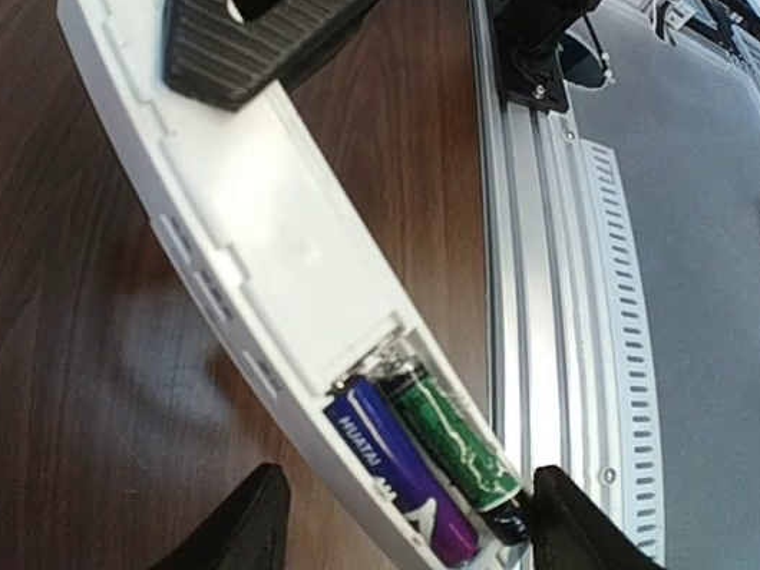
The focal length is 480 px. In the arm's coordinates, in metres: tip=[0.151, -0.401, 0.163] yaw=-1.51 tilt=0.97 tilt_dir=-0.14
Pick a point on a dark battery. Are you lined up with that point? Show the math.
Dark battery: at (466, 458)
Where the gripper would land if lowered straight down: (409, 490)
Gap right in the image ~ 0.006 m
Gap up in the image ~ 0.006 m
Image right, in the arm's axes = (cos(yaw), sin(yaw)) = (cos(-1.51), sin(-1.51)) = (0.061, -0.998)
Image up, in the arm's axes = (-sin(yaw), cos(yaw)) = (0.998, 0.061)
Move = gap right * image right + gap up * image up = 0.006 * (0.061, -0.998) + 0.006 * (0.998, 0.061) = (0.006, -0.006) m
New position = tip + move = (0.151, -0.401) + (0.006, -0.006) = (0.157, -0.407) m
Length of the move = sqrt(0.006**2 + (-0.006)**2) = 0.008 m
Lined up (within 0.02 m)? 0.008 < 0.02, so yes
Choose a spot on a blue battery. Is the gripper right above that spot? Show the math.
Blue battery: at (360, 415)
Where the gripper would land if lowered straight down: (409, 490)
Gap right in the image ~ -0.015 m
Gap up in the image ~ 0.012 m
Image right, in the arm's axes = (cos(yaw), sin(yaw)) = (cos(-1.51), sin(-1.51)) = (0.061, -0.998)
Image up, in the arm's axes = (-sin(yaw), cos(yaw)) = (0.998, 0.061)
Move = gap right * image right + gap up * image up = -0.015 * (0.061, -0.998) + 0.012 * (0.998, 0.061) = (0.011, 0.016) m
New position = tip + move = (0.151, -0.401) + (0.011, 0.016) = (0.162, -0.385) m
Length of the move = sqrt(0.011**2 + 0.016**2) = 0.019 m
Lined up (within 0.02 m)? 0.019 < 0.02, so yes
